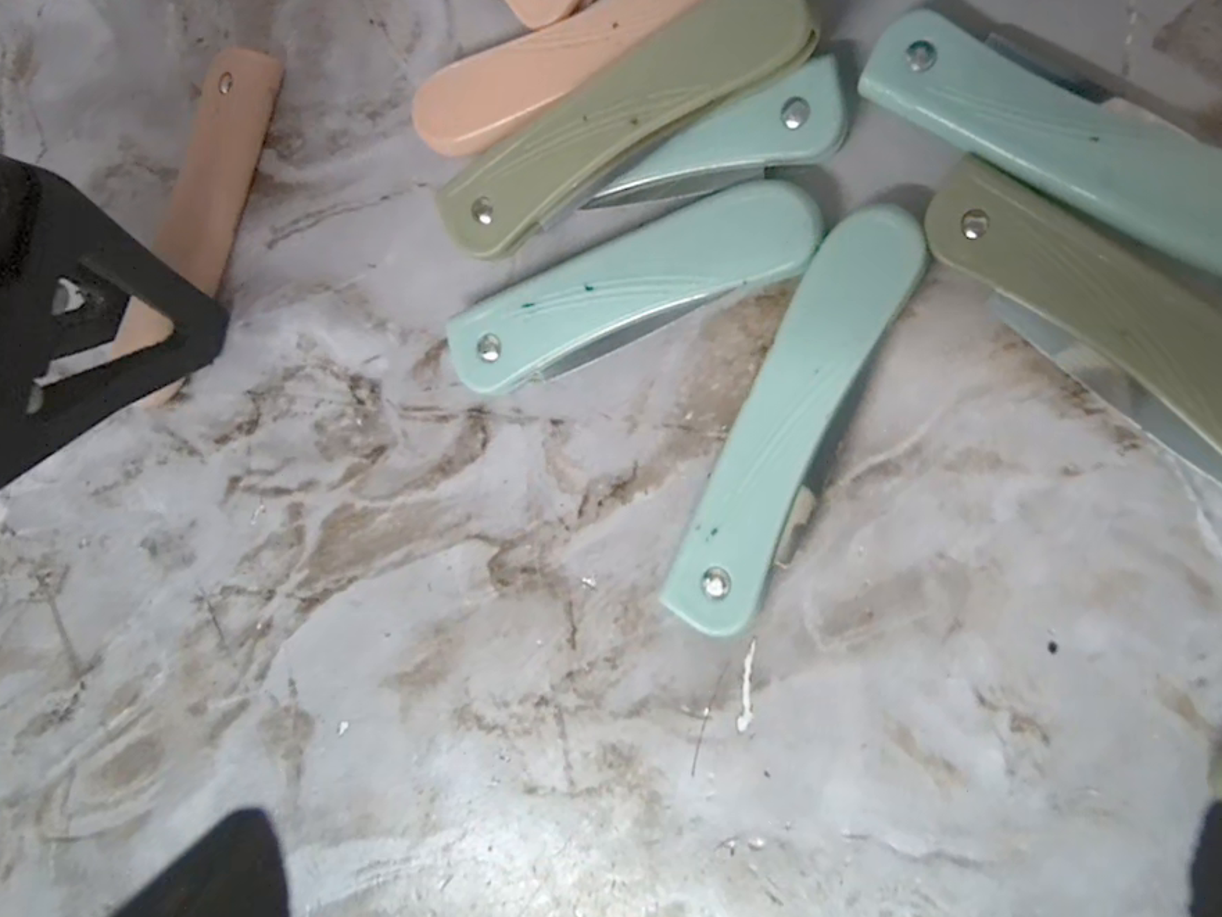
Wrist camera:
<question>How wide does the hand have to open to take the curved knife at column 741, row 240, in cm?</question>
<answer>Approx. 2.2 centimeters</answer>
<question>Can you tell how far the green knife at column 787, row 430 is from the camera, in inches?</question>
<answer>Approx. 8.0 inches</answer>
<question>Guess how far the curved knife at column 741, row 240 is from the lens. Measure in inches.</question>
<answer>Approx. 8.3 inches</answer>
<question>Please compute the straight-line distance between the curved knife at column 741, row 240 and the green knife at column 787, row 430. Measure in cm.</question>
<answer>Approx. 4.1 centimeters</answer>
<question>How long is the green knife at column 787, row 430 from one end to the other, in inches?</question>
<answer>Approx. 3.8 inches</answer>
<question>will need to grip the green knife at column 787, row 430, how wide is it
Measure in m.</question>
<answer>Approx. 0.022 meters</answer>
